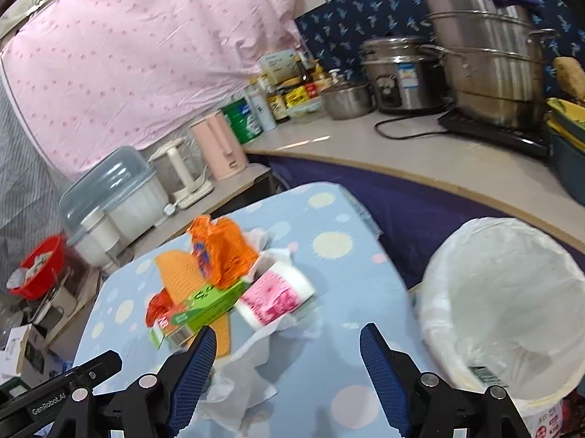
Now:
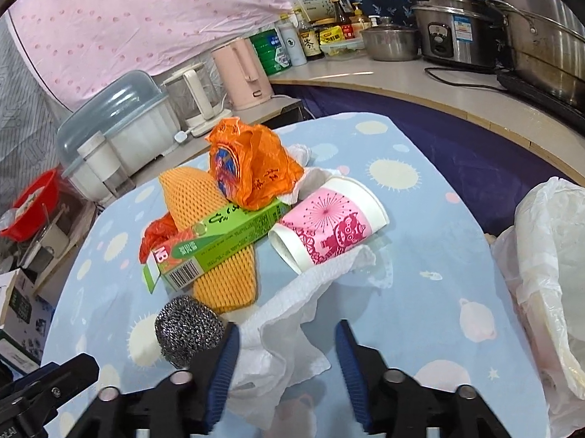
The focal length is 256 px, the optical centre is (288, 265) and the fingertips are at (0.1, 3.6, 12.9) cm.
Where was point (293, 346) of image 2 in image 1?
[250, 379]
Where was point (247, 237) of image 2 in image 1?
[222, 307]
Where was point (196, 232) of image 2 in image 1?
[186, 306]
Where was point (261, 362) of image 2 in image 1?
[228, 387]
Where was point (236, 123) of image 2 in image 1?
[207, 223]
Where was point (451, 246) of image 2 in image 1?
[370, 300]
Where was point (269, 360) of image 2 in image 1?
[233, 386]
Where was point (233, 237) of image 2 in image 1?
[212, 308]
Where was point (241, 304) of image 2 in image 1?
[219, 355]
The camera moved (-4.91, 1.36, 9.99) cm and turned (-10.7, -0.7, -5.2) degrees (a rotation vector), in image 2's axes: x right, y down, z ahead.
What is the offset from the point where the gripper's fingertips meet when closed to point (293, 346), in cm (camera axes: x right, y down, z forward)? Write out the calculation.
In image 1: (250, 379)
Lens distortion: too large to triangulate
Depth by eye ≈ 14.6 cm
Right of the camera ≈ 0.3 cm
Down from the camera ≈ 4.8 cm
Offset = (right, down, depth) - fingertips = (0.3, 4.8, 14.6) - (0.1, 3.6, 12.9) = (0.2, 1.2, 1.7) cm
Between the fingers? maybe
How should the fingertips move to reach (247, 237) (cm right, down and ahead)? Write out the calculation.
In image 1: (222, 307)
Lens distortion: too large to triangulate
Depth by eye ≈ 25.0 cm
Right of the camera = (x - centre x) × depth / focal length = (247 - 288) × 25.0 / 256 = -4.0 cm
Down from the camera = (y - centre y) × depth / focal length = (237 - 265) × 25.0 / 256 = -2.7 cm
Offset = (right, down, depth) - fingertips = (-4.0, -2.7, 25.0) - (0.1, 3.6, 12.9) = (-4.1, -6.3, 12.1) cm
Between the fingers? no
